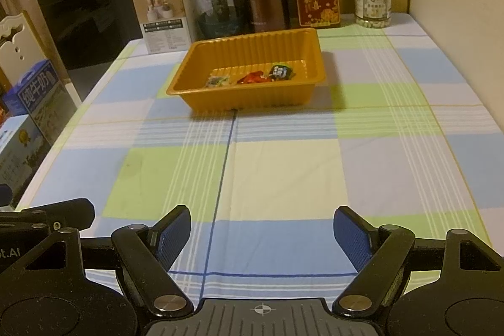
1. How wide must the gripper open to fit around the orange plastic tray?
272 millimeters.
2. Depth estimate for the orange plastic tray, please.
674 millimeters.
